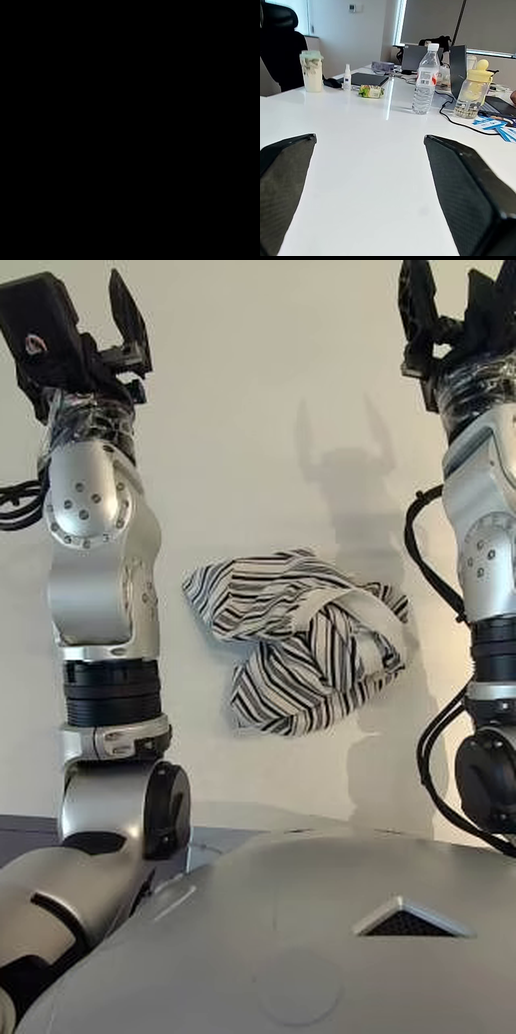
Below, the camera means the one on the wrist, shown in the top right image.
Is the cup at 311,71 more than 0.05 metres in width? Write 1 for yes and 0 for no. 1
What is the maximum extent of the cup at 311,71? 0.155 metres
